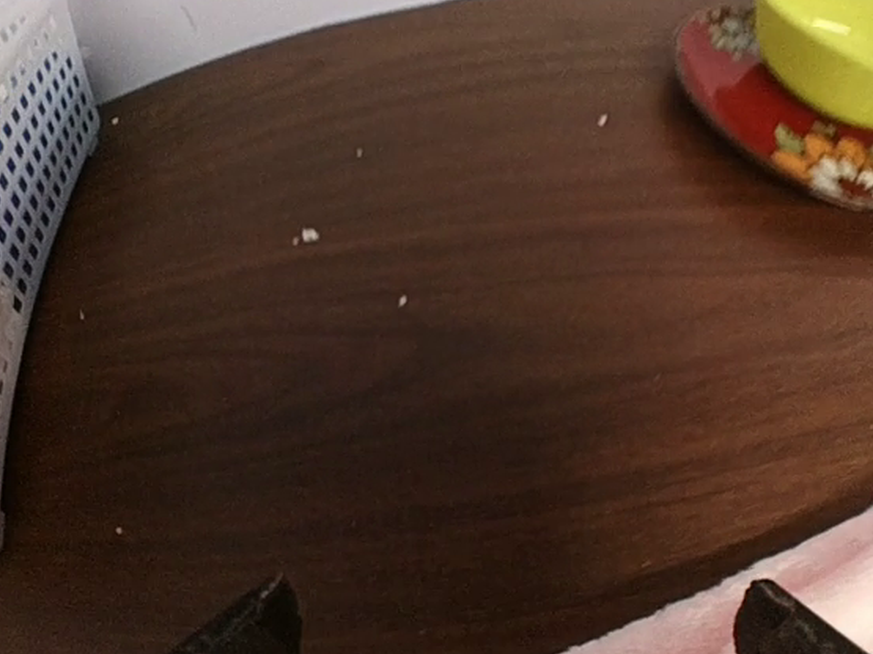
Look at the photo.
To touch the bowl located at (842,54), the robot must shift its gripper 12.9 cm right, 12.5 cm up and 13.3 cm forward.
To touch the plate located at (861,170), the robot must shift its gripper 15.8 cm right, 7.7 cm up and 15.3 cm forward.
